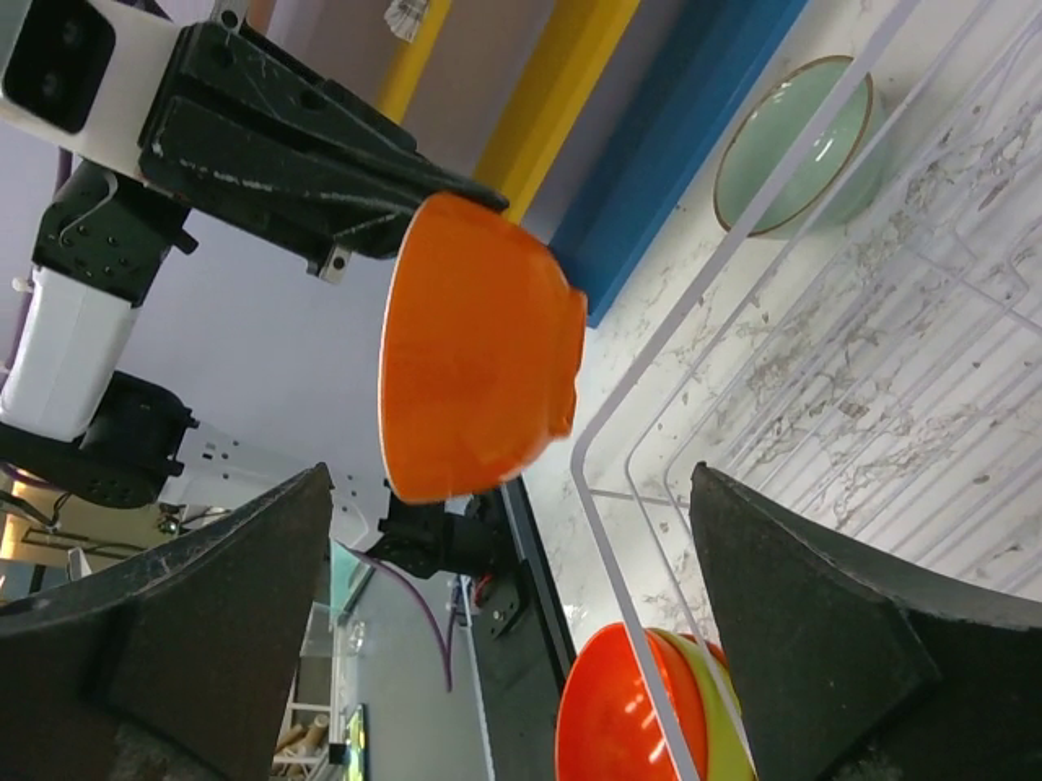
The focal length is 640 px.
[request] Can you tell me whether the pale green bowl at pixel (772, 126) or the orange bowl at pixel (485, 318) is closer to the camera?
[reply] the orange bowl
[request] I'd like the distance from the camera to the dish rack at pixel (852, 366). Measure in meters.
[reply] 0.386 meters
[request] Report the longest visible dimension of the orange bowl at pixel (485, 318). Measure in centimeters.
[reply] 9.9 centimeters
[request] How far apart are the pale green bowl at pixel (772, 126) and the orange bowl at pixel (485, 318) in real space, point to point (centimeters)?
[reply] 35.7 centimeters
